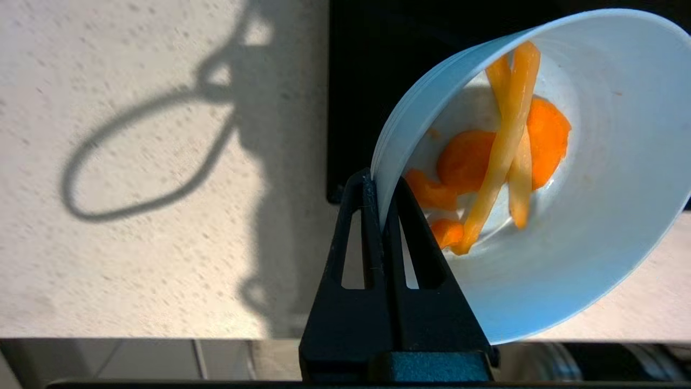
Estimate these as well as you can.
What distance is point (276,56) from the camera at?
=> About 18.7 cm from the camera.
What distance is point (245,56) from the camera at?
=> About 18.6 cm from the camera.
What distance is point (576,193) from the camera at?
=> About 16.7 cm from the camera.
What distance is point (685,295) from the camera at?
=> About 26.9 cm from the camera.
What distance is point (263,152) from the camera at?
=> About 21.0 cm from the camera.
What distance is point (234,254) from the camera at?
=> About 24.2 cm from the camera.
